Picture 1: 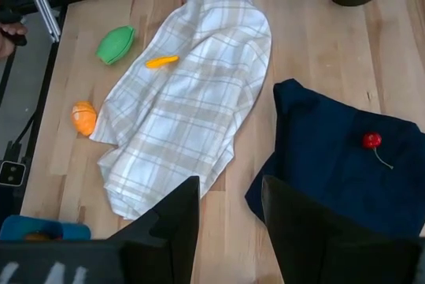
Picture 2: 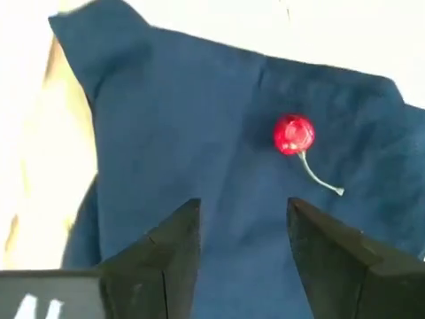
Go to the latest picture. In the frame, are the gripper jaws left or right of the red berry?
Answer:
left
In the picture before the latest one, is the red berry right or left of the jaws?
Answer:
right
